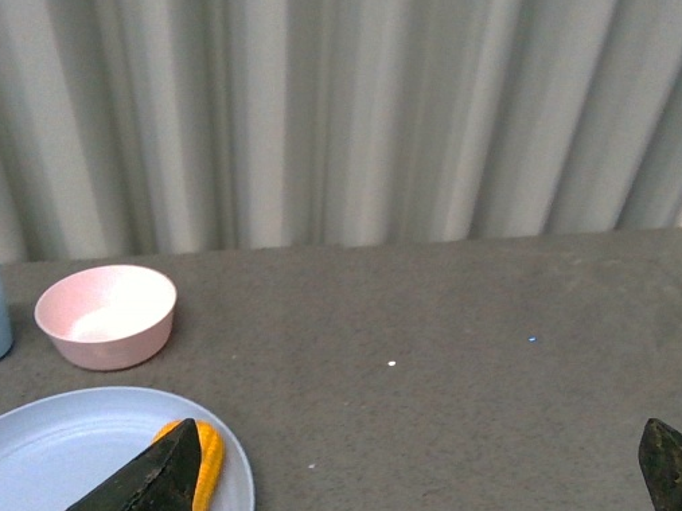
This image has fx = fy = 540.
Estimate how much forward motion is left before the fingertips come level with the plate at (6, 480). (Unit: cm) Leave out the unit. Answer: 18.2
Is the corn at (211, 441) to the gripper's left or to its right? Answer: left
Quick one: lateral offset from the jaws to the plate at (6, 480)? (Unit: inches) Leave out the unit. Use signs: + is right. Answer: -10.1
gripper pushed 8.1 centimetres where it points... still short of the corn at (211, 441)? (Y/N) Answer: Y
